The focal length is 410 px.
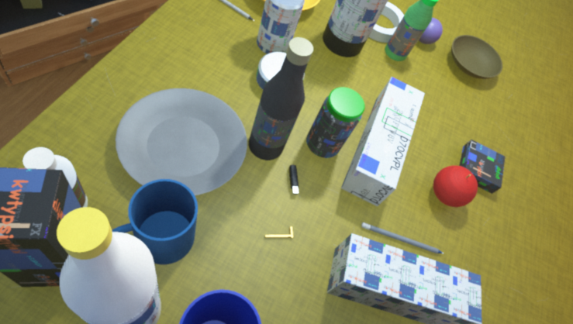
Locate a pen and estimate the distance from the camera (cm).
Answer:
(227, 3), 81.8 cm

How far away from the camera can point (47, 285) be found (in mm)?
508

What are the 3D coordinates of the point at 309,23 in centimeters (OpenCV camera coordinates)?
(5.0, -29.3, 85.5)

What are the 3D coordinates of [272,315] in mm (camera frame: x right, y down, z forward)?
(-19, 207, 556)

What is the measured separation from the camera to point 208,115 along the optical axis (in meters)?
0.675

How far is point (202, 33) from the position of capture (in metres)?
0.772

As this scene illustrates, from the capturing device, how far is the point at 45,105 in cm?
164.0

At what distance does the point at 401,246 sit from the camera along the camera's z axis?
650 mm

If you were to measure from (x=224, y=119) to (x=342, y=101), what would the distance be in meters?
0.198

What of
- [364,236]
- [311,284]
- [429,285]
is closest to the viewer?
[429,285]

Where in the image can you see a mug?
(163, 219)

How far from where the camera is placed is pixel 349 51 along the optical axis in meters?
0.817

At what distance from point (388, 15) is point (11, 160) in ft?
2.559

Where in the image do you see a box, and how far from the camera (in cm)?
[19, 222], 36.7 cm

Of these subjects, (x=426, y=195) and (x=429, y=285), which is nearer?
(x=429, y=285)

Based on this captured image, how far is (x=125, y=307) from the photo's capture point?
1.136 ft

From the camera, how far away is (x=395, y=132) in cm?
67.1

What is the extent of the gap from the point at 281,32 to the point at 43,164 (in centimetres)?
44.4

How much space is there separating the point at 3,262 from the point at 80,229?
0.725 feet
